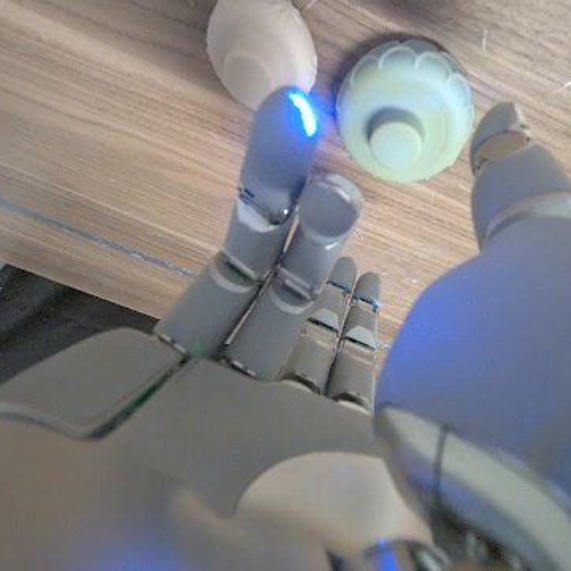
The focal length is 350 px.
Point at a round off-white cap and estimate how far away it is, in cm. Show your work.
Pixel: (260, 48)
Endpoints: (211, 63), (307, 31)
Size in the image = sqrt((307 - 211)^2 + (63 - 31)^2) = 101 px
Real size: about 4.5 cm
Distance = focal length * real size / size in the image = 350 * 4.5 / 101 = 15.6 cm
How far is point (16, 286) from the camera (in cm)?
64.1
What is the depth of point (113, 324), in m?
0.652
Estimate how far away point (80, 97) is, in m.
0.227
